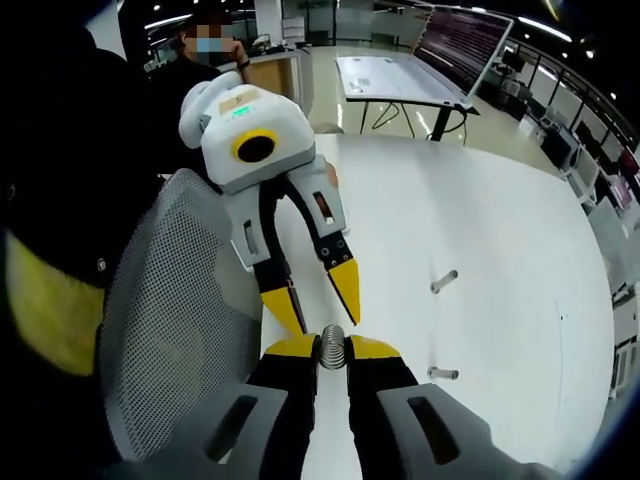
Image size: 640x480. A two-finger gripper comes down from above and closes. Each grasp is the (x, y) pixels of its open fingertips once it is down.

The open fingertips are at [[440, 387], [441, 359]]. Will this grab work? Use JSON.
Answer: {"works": true}

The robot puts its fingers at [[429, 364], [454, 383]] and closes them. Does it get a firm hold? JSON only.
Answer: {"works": true}

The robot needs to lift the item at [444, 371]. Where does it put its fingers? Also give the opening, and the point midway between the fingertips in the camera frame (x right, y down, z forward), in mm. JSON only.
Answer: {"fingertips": [[440, 388], [443, 358]], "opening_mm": 38, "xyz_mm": [136, 155, 192]}

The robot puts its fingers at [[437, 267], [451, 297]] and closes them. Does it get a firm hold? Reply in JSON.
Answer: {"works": true}

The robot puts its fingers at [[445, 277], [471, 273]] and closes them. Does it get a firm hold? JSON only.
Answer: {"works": false, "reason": "finger_hits_object"}

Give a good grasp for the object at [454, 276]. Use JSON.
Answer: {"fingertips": [[437, 269], [449, 295]]}

